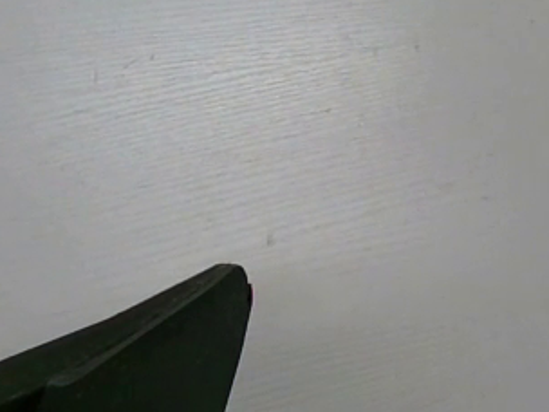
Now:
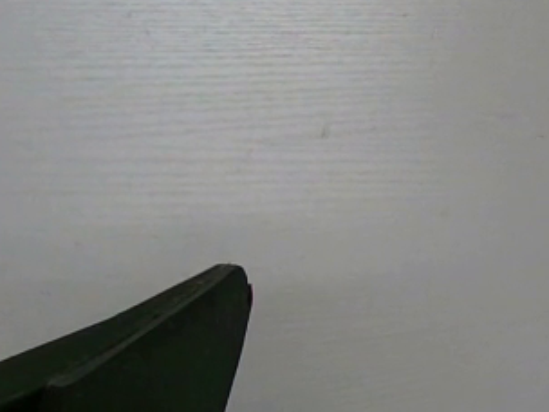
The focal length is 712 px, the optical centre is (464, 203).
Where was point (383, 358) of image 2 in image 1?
out of view
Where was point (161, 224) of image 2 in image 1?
hidden
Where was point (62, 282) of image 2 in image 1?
out of view
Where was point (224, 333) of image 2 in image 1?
on the gripper
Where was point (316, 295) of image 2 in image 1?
[289, 396]
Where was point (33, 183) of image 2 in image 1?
[0, 344]
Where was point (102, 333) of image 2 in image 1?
on the gripper
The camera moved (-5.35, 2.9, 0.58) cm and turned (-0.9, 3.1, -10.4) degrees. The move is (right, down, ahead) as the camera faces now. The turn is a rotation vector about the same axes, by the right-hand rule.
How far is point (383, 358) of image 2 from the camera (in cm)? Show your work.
In image 1: out of view, so can't triangulate
Estimated depth ≈ 37.4 cm
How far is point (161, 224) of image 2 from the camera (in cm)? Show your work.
In image 1: hidden, so can't triangulate
Estimated depth ≈ 33.8 cm
